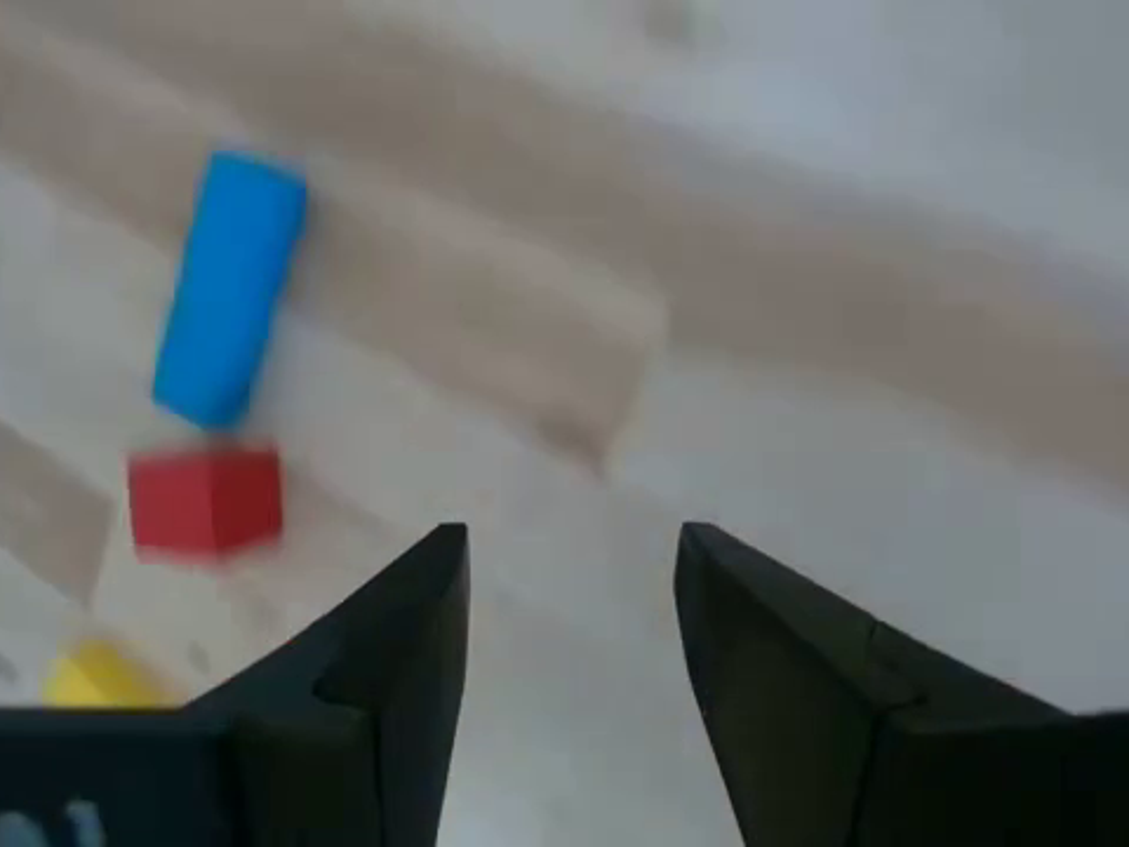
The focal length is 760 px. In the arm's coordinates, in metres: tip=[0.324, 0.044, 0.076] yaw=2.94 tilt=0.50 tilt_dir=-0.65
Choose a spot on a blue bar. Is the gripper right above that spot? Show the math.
Blue bar: at (231, 288)
Going straight down, the gripper lands at: (702, 464)
Offset right in the picture: about -0.126 m
Offset up in the picture: about 0.043 m
Picture right, in the arm's axes = (cos(yaw), sin(yaw)) = (cos(2.94), sin(2.94)) = (-0.980, 0.200)
Picture up, in the arm's axes = (-sin(yaw), cos(yaw)) = (-0.200, -0.980)
Move = offset right * picture right + offset up * picture up = -0.126 * (-0.980, 0.200) + 0.043 * (-0.200, -0.980) = (0.115, -0.067) m
Target = tip + move = (0.324, 0.044) + (0.115, -0.067) = (0.439, -0.023) m
Length of the move = sqrt(0.115^2 + (-0.067)^2) = 0.133 m
Lined up (within 0.02 m)? 0.133 >= 0.02, so no
